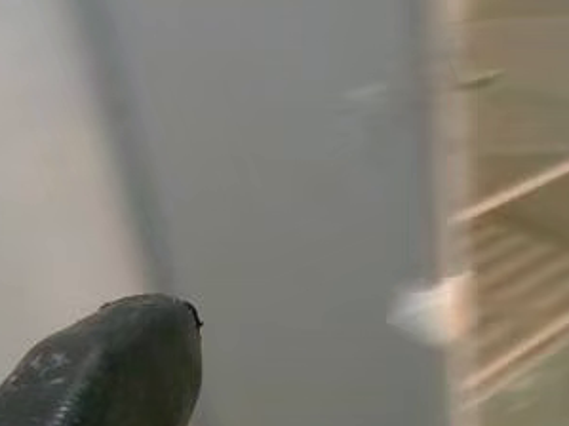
The actual distance between pixel (438, 345) and pixel (383, 126) is close to five inches.
Measured from the camera, pixel (432, 411) is nineteen inches away.
The distance between the lens and pixel (387, 54) is sixteen inches.
The front-to-back separation from pixel (372, 116) back to pixel (128, 271) is seventeen inches.
